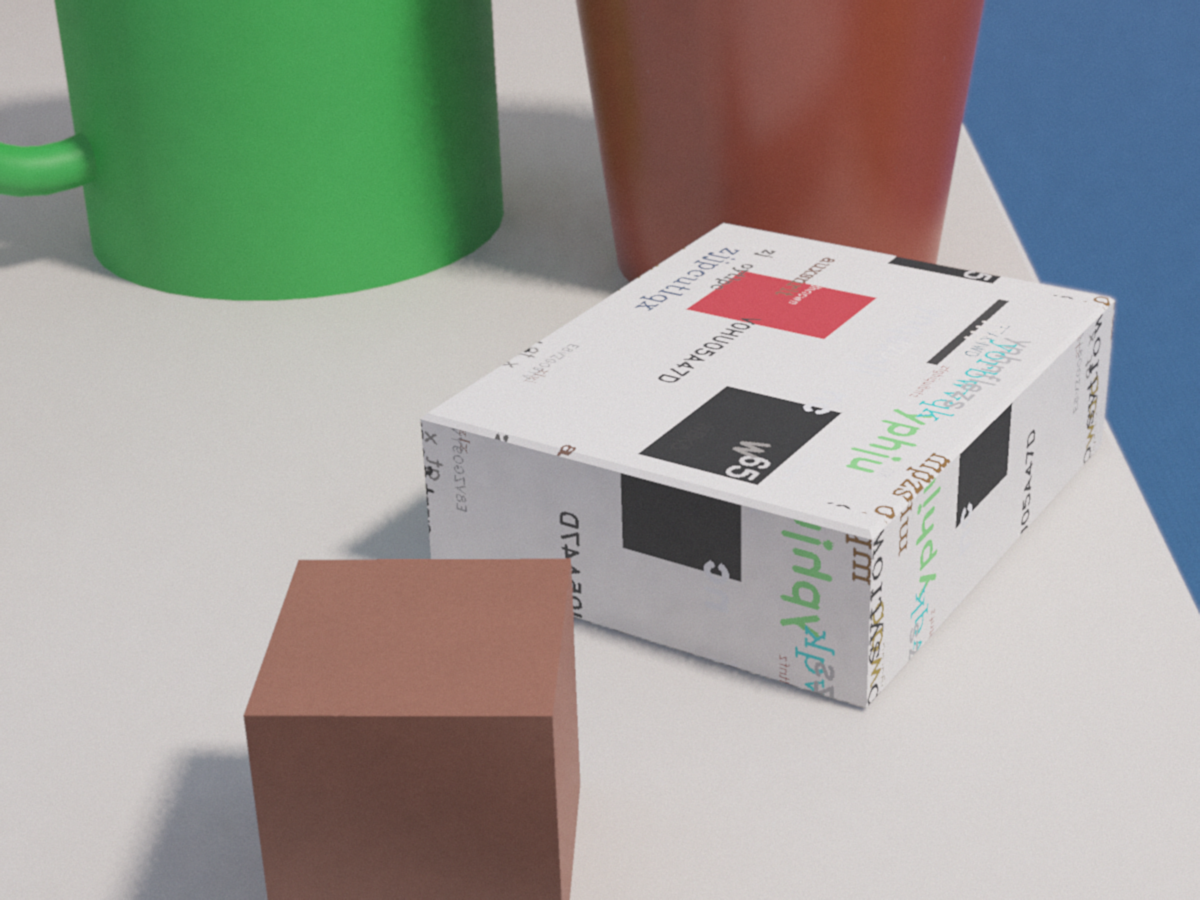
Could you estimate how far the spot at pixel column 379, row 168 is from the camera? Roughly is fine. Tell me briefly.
Roughly 39 cm.

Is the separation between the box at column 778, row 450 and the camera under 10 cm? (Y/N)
N

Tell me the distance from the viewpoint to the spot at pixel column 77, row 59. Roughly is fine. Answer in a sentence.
That's 40 cm.

